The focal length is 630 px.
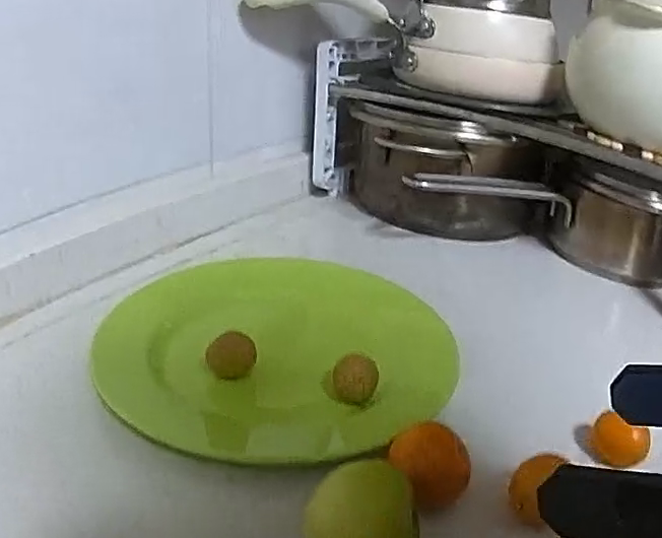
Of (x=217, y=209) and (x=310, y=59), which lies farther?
(x=310, y=59)

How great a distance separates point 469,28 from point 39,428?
18.72 inches

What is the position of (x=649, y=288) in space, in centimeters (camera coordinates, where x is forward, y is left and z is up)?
(54.6, -30.5, -0.4)

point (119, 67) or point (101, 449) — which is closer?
point (101, 449)

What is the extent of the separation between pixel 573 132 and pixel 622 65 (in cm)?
8.4

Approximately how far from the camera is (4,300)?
1.332 ft

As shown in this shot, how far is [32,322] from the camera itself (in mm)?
413

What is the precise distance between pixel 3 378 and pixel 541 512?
33.5cm

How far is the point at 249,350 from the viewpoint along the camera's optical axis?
1.150 ft

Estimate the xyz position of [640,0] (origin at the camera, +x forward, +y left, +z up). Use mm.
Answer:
(413, -240, 220)

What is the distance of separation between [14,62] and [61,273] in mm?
165

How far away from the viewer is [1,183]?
39.7 centimetres

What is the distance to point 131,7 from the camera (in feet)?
1.455

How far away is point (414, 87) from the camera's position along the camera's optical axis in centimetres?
58.1

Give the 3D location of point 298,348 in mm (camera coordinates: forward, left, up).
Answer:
(392, 21, -50)

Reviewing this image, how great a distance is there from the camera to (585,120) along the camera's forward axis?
0.501 m

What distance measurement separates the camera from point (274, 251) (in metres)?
0.539

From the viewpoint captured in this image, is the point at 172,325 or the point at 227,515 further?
the point at 172,325

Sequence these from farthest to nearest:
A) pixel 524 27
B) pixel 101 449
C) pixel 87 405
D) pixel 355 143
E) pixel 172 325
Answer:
pixel 355 143 → pixel 524 27 → pixel 172 325 → pixel 87 405 → pixel 101 449

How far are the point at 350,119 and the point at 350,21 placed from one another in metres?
0.126

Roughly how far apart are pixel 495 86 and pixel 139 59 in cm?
30.3

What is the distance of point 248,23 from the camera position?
54.8cm

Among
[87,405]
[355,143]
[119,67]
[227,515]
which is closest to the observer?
[227,515]
